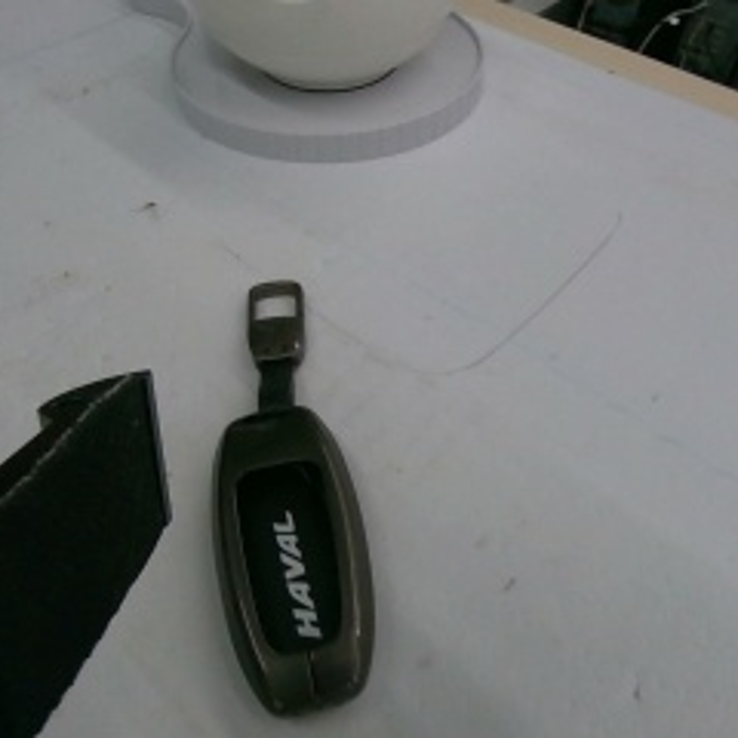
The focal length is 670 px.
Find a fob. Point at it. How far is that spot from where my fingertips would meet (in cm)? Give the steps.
Where the fingertips would meet: pixel (460, 407), depth: about 11.2 cm
Fob: pixel (287, 527), depth: about 17.9 cm
Forward = object depth - fingertip depth = 17.9 - 11.2 = 6.7 cm
Right of the fingertips: about -4.1 cm
Down from the fingertips: about 3.6 cm
Distance = sqrt(forward^2 + right^2 + down^2) = sqrt(6.7^2 + (-4.1)^2 + 3.6^2) = 8.6 cm
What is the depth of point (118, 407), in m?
0.081
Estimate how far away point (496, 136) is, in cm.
33.3
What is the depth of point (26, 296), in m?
0.260
